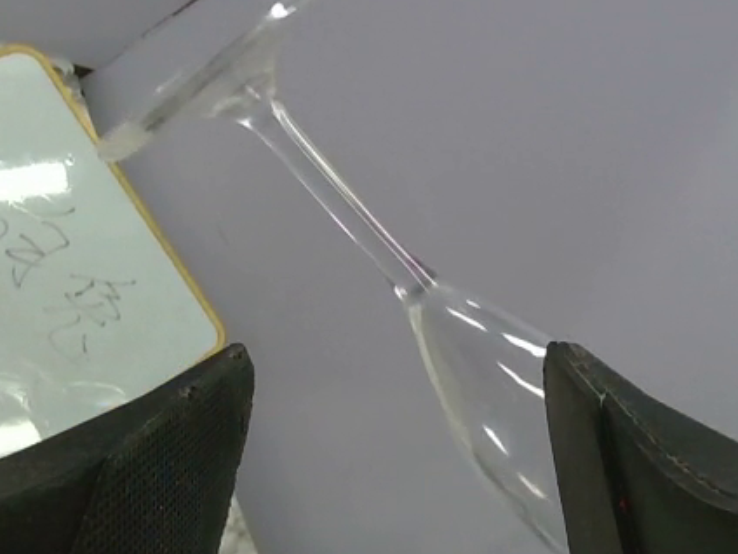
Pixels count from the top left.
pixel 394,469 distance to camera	29 in.
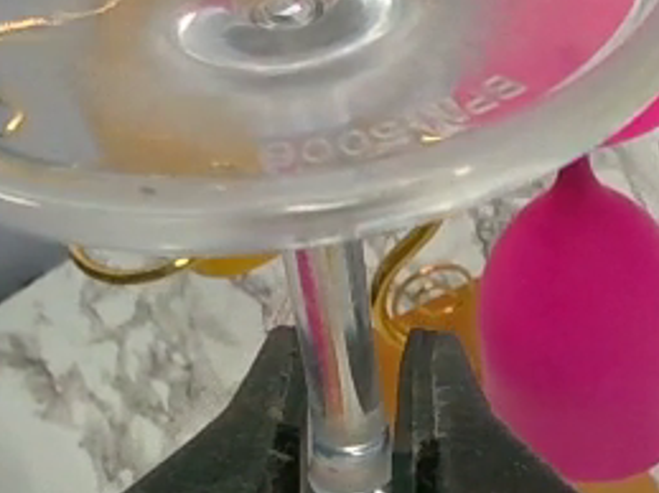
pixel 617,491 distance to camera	20 in.
